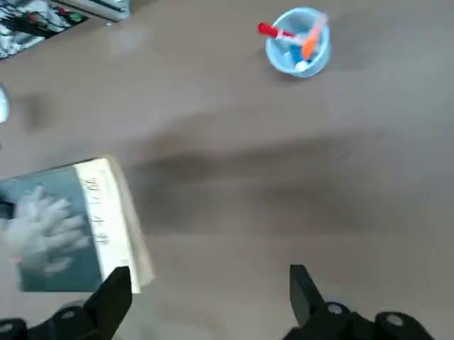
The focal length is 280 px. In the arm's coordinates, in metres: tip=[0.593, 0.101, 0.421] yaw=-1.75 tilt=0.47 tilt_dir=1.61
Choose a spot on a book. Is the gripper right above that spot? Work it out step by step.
Book: at (93, 184)
Where the gripper would land: (322, 157)
Offset right in the image ≈ -0.235 m
Offset up in the image ≈ -0.004 m
Image right, in the arm's axes = (cos(yaw), sin(yaw)) = (cos(-1.75), sin(-1.75)) = (-0.178, -0.984)
Image up, in the arm's axes = (-sin(yaw), cos(yaw)) = (0.984, -0.178)
Move = offset right × image right + offset up × image up = -0.235 × (-0.178, -0.984) + (-0.004) × (0.984, -0.178) = (0.038, 0.232) m
Goal = tip + move = (0.593, 0.101) + (0.038, 0.232) = (0.631, 0.333) m
Length of the move = √(0.038² + 0.232²) = 0.235 m
Lined up (within 0.02 m)? 0.235 ≥ 0.02, so no
